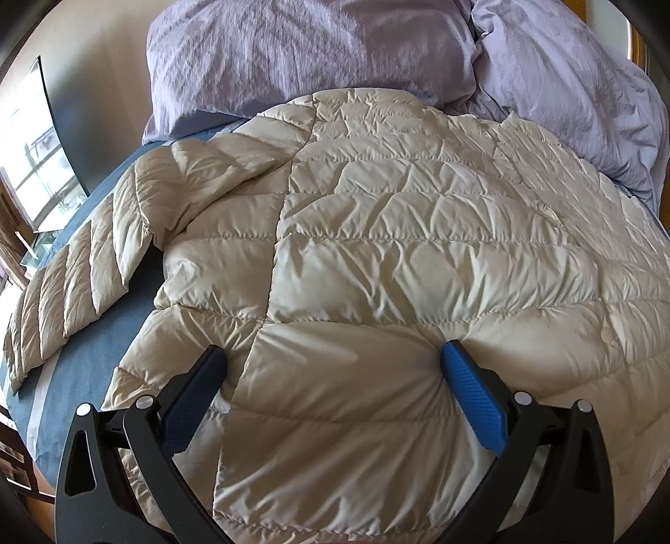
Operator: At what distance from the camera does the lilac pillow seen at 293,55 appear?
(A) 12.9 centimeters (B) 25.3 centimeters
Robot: (B) 25.3 centimeters
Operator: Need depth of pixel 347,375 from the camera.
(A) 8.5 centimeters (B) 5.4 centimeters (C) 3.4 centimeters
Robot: (A) 8.5 centimeters
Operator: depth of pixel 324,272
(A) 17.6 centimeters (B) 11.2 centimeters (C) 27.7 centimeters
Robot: (B) 11.2 centimeters
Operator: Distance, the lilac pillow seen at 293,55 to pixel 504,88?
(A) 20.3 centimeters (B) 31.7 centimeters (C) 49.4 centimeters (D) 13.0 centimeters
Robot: (B) 31.7 centimeters
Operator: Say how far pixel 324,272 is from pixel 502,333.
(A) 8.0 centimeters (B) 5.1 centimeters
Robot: (A) 8.0 centimeters
